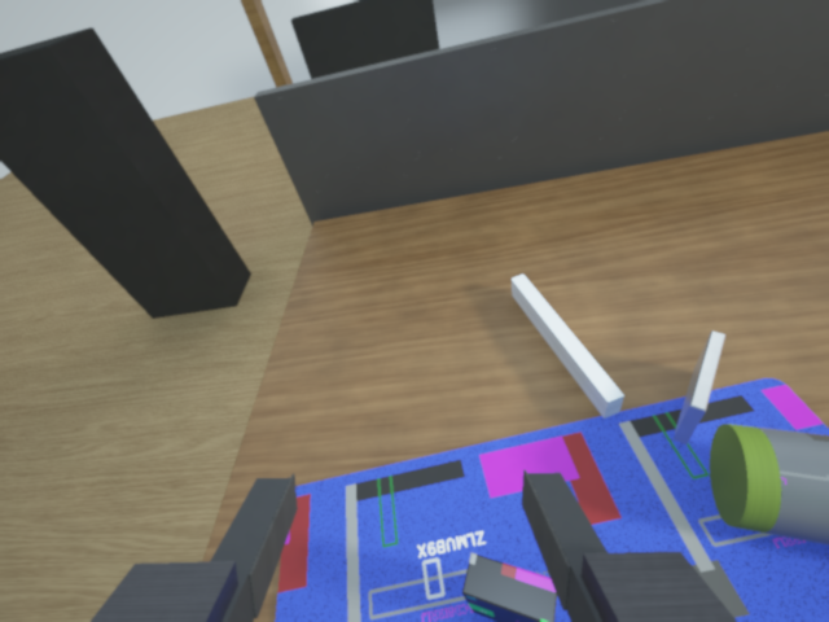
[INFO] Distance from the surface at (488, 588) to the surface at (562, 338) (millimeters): 208
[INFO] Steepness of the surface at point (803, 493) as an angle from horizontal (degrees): 34
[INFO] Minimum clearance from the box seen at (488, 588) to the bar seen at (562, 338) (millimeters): 136
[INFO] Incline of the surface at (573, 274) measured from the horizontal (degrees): 0
